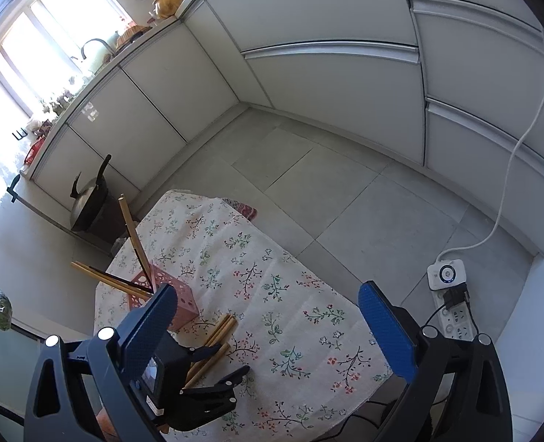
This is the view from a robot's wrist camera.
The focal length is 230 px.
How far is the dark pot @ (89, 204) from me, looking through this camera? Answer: 784 mm
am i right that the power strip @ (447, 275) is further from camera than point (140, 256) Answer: yes
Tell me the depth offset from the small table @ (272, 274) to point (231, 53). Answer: 460 mm
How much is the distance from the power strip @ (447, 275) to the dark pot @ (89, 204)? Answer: 1305 mm
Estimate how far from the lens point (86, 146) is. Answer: 856 mm
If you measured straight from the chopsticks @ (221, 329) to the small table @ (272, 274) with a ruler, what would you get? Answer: 120 mm
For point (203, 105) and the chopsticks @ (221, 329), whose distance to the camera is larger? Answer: point (203, 105)
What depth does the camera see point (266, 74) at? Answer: 769 mm
